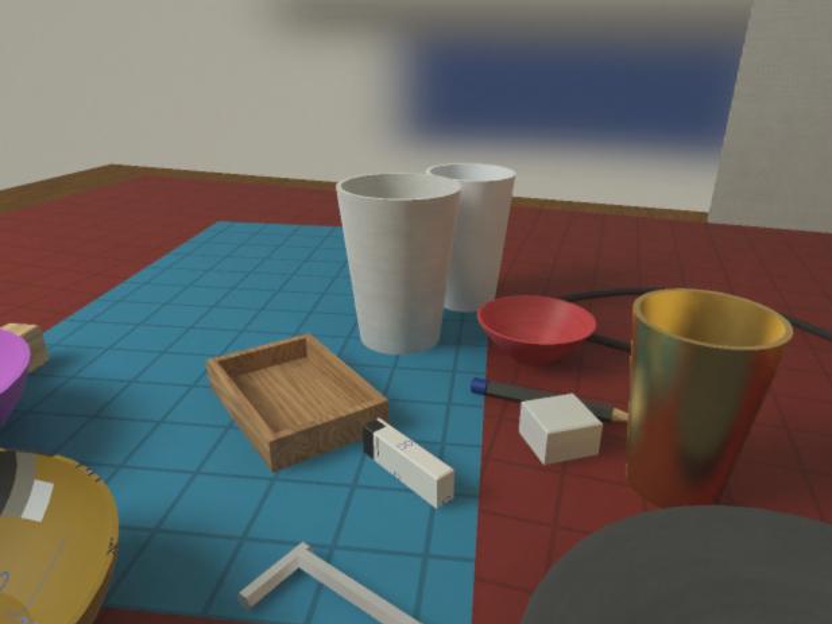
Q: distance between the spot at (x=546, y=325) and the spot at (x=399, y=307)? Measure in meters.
0.11 m.
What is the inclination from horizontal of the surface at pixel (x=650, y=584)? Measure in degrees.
23 deg.
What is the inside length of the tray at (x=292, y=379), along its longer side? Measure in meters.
0.09 m.
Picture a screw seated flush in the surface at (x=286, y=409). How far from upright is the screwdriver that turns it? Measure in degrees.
0 deg.
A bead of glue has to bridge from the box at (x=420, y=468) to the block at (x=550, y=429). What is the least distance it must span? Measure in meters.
0.06 m.
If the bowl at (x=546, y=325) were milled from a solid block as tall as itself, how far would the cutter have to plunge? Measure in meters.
0.03 m.
